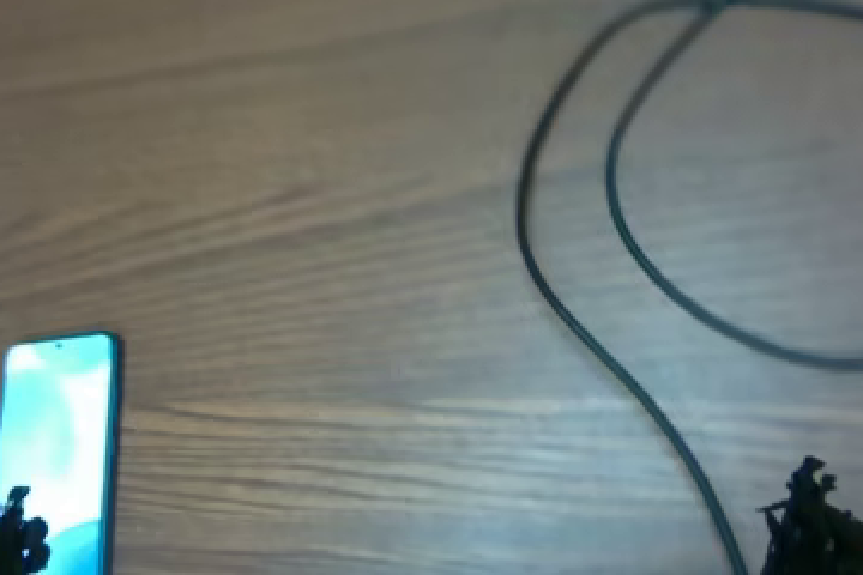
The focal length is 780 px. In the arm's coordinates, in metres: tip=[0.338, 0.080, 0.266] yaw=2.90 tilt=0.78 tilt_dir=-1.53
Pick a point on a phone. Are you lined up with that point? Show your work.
Phone: at (56, 437)
Spot straight below the gripper: (560, 511)
Offset right in the image ≈ -0.269 m
Offset up in the image ≈ 0.035 m
Image right, in the arm's axes = (cos(yaw), sin(yaw)) = (cos(2.90), sin(2.90)) = (-0.971, 0.239)
Image up, in the arm's axes = (-sin(yaw), cos(yaw)) = (-0.239, -0.971)
Move = offset right × image right + offset up × image up = -0.269 × (-0.971, 0.239) + 0.035 × (-0.239, -0.971) = (0.253, -0.098) m
Target = tip + move = (0.338, 0.080) + (0.253, -0.098) = (0.591, -0.018) m
Length of the move = √(0.253² + (-0.098)²) = 0.271 m
Lined up (within 0.02 m)? 0.271 ≥ 0.02, so no
